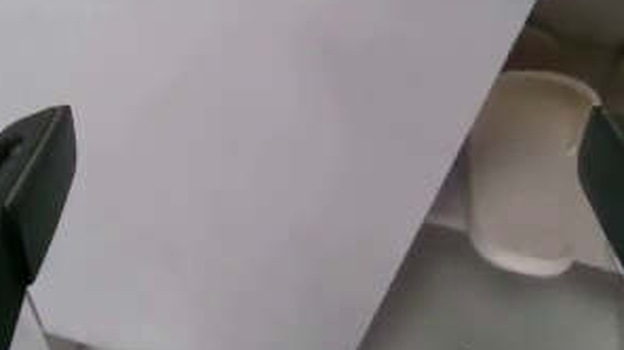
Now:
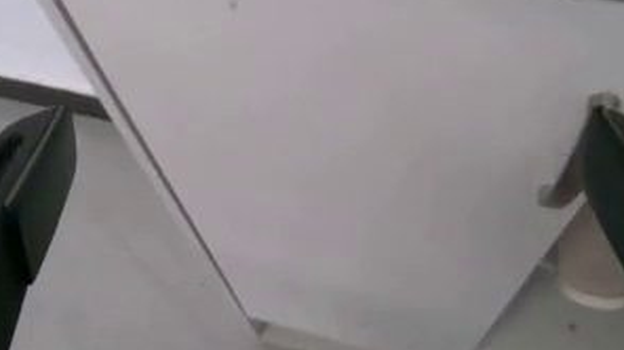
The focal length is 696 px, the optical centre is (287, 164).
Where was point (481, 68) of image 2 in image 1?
out of view
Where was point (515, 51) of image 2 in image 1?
out of view
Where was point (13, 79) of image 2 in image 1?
out of view
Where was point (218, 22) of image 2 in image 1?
out of view
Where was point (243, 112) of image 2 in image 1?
out of view
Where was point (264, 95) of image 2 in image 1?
out of view
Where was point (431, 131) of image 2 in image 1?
out of view
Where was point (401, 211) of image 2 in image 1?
out of view
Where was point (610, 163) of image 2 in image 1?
on the gripper
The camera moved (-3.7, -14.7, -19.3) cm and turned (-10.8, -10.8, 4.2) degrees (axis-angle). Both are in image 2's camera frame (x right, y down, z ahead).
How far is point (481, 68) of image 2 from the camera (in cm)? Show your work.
Same point in image 1: out of view, so can't triangulate
Depth ≈ 26.6 cm
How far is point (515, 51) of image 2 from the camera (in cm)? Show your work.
Same point in image 1: out of view, so can't triangulate
Depth ≈ 25.2 cm
